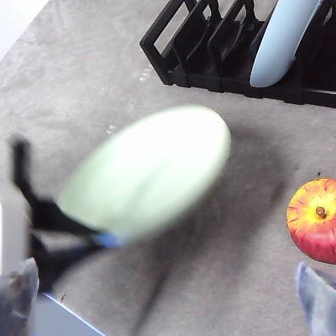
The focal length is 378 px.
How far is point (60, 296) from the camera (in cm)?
47.0
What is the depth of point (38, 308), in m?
0.478
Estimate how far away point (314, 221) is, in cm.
31.7
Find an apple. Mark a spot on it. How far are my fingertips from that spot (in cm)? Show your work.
Where the fingertips would meet: at (169, 273), depth ≈ 13.4 cm
Apple: at (330, 221), depth ≈ 30.9 cm
Forward = object depth - fingertip depth = 30.9 - 13.4 = 17.5 cm
Right of the fingertips ≈ 13.1 cm
Down from the fingertips ≈ -0.9 cm
Straight-line distance = √(forward² + right² + down²) = √(17.5² + 13.1² + (-0.9)²) = 21.9 cm
